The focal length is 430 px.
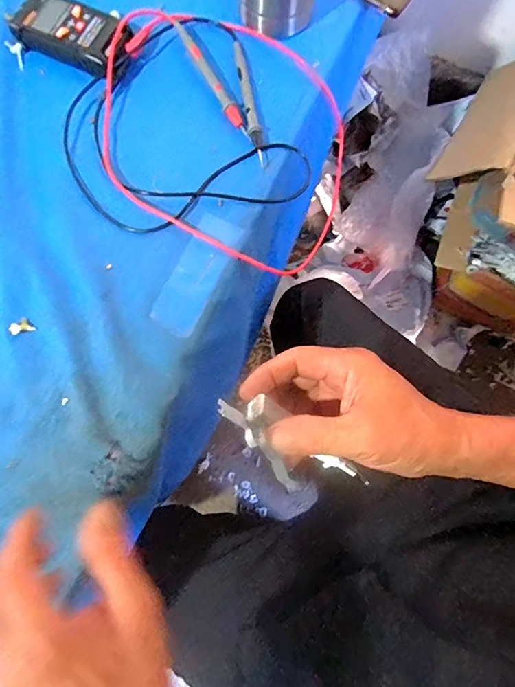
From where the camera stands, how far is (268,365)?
0.980ft

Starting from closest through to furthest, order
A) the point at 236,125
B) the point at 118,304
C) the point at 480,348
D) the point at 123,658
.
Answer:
the point at 123,658, the point at 118,304, the point at 236,125, the point at 480,348

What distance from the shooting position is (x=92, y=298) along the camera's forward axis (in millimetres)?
381

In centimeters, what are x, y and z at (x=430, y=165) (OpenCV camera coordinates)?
(30.5, -31.3, 75.7)

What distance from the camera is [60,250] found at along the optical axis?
1.295 ft

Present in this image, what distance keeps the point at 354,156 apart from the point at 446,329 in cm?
45.2

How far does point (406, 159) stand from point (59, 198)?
73.6cm

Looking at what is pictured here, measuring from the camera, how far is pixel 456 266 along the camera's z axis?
2.808 ft

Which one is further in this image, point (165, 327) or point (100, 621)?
point (165, 327)

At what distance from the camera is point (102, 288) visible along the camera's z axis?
384 mm

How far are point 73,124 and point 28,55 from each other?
0.10m

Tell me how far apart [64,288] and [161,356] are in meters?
0.11

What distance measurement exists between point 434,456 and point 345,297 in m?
0.38

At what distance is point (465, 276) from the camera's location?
83.9cm

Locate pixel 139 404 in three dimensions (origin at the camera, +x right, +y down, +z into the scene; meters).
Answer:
(-0.102, 0.052, 0.370)

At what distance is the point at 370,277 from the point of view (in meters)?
1.04

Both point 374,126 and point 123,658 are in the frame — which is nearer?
point 123,658

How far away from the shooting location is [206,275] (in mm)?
394

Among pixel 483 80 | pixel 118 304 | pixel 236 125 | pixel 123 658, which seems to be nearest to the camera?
pixel 123 658

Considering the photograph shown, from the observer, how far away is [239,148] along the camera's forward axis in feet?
1.36

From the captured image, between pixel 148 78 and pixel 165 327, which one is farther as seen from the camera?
pixel 148 78

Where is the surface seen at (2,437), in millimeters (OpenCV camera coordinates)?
(-211, 78, 356)

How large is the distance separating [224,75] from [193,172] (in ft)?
0.36
